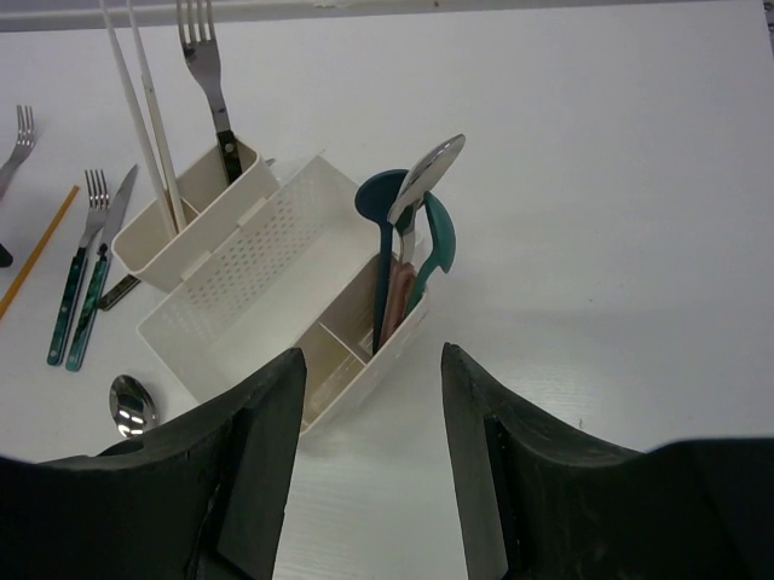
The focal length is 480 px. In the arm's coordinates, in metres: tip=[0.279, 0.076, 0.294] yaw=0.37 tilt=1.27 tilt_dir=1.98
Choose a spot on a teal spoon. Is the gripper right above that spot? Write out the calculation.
Teal spoon: pixel (442, 228)
Spot straight below the gripper: (431, 440)
Gap right in the picture ≈ 0.023 m
Gap up in the picture ≈ 0.078 m
Picture right, in the arm's axes = (cos(yaw), sin(yaw)) = (cos(0.37), sin(0.37)) = (0.932, 0.362)
Picture up, in the arm's axes = (-sin(yaw), cos(yaw)) = (-0.362, 0.932)
Move = gap right × picture right + gap up × picture up = 0.023 × (0.932, 0.362) + 0.078 × (-0.362, 0.932) = (-0.007, 0.081) m
Target = tip + move = (0.279, 0.076) + (-0.007, 0.081) = (0.272, 0.157) m
Distance to move = √((-0.007)² + 0.081²) = 0.081 m
Lined up (within 0.02 m)? 0.081 ≥ 0.02, so no
